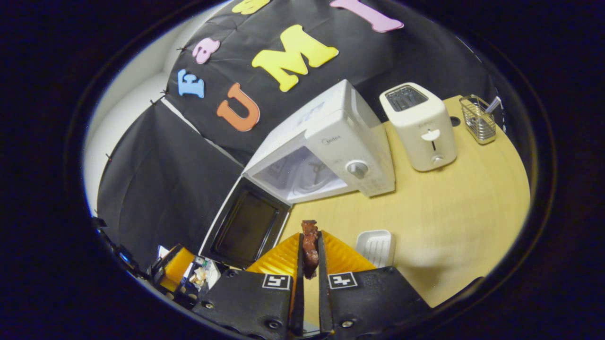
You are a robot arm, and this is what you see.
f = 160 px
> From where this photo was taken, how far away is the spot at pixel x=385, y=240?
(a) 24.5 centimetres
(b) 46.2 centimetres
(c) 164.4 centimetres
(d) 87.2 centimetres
a
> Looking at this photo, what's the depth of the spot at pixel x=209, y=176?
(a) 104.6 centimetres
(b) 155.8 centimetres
a
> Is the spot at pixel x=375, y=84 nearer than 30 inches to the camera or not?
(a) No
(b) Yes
b
